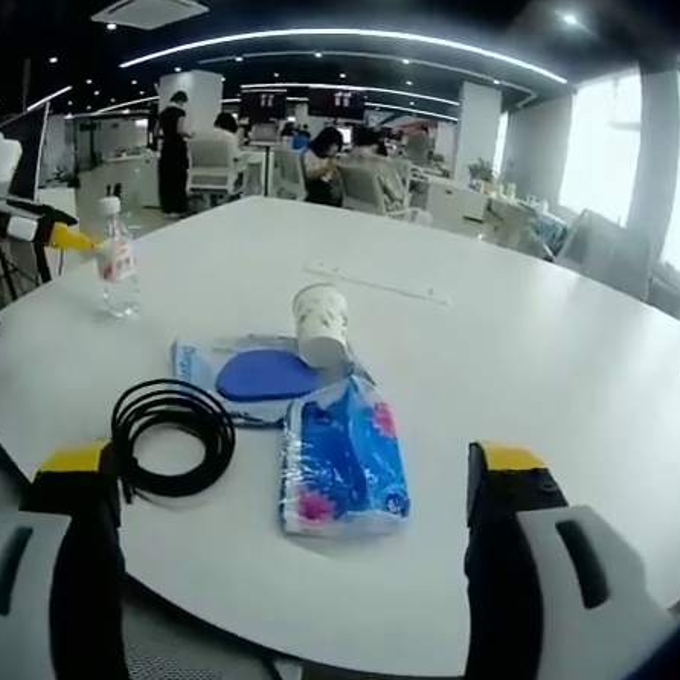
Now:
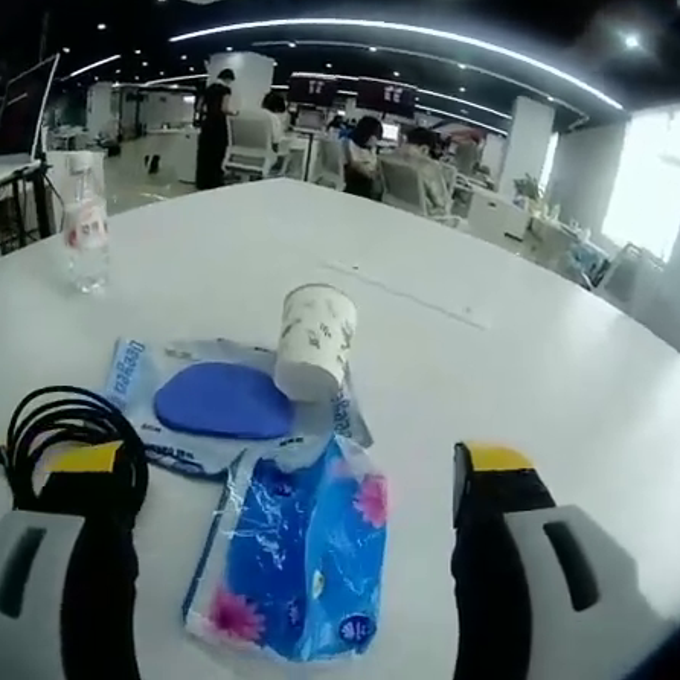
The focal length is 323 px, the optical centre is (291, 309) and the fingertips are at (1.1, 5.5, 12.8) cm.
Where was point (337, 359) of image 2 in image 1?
[341, 333]
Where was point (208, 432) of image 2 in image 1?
[261, 397]
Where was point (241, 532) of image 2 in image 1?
[305, 456]
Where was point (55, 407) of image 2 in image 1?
[146, 399]
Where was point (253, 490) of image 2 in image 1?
[305, 427]
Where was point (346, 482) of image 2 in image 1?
[365, 410]
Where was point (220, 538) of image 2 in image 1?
[291, 463]
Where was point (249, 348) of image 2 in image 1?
[273, 338]
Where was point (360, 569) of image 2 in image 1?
[387, 464]
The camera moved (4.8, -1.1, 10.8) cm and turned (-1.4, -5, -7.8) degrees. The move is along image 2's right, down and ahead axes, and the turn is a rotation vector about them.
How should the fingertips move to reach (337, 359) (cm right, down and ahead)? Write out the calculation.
Same point in image 1: (341, 333)
Lens distortion: small
Corrected for the turn = (341, 333) rotated by (1.4, 5, 7.8) degrees = (367, 334)
Parallax in x = 367 - 337 = 30 px
Pixels from centre = 367 - 291 = 76 px
Depth = (focal length * move right - pixels from centre * move ahead) / parallax = (323 * 4.8 - 76 * 10.8) / 30 = (1550.4 - 820.8) / 30 = 729.6 / 30 = 24.3 cm
Right of the camera = (x - centre x) * depth / focal length = (337 - 291) * 24.3 / 323 = 3.5 cm
Down from the camera = (y - centre y) * depth / focal length = (359 - 309) * 24.3 / 323 = 3.8 cm
Offset = (right, down, depth) - fingertips = (3.5, 3.8, 24.3) - (1.1, 5.5, 12.8) = (2.4, -1.7, 11.5) cm
Between the fingers? no
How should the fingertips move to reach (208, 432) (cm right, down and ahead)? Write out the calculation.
Same point in image 1: (261, 397)
Lens distortion: too large to triangulate
Depth ~ 22.1 cm
Right of the camera ~ -6.2 cm
Down from the camera ~ 9.1 cm
Offset = (right, down, depth) - fingertips = (-6.2, 9.1, 22.1) - (1.1, 5.5, 12.8) = (-7.3, 3.6, 9.3) cm
Between the fingers? no
